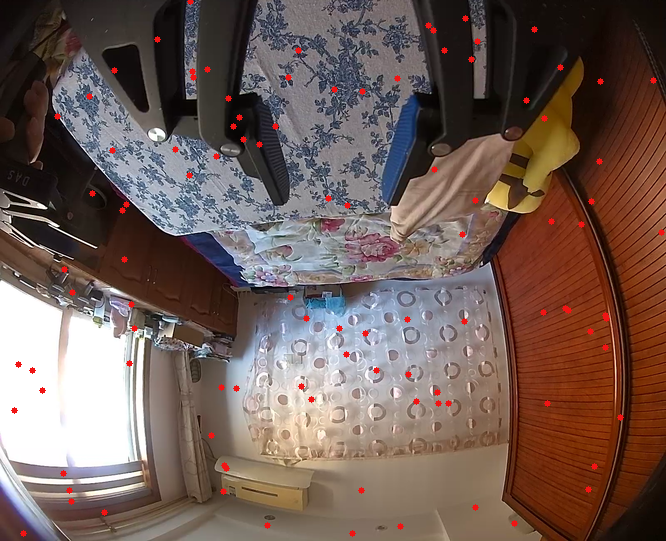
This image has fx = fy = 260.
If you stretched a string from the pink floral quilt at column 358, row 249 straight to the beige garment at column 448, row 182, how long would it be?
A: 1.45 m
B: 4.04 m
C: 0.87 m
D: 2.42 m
C
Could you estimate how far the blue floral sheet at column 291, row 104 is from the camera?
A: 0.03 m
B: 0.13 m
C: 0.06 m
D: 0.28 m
D
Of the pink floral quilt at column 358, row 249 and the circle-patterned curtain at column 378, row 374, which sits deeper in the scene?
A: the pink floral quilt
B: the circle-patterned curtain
B
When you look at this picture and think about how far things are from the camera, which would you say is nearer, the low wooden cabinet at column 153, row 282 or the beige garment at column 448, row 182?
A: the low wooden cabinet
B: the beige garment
B
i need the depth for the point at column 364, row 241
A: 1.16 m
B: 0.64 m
A
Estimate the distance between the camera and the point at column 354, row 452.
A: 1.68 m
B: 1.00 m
A
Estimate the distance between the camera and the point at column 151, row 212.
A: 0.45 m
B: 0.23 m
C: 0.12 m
A
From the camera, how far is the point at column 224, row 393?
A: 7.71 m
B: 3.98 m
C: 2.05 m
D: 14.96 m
C
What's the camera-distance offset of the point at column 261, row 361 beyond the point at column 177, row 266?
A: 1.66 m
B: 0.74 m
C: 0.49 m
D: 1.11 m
C
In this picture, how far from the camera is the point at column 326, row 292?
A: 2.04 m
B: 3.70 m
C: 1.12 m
A
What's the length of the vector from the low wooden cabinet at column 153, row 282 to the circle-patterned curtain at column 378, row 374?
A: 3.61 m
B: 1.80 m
B
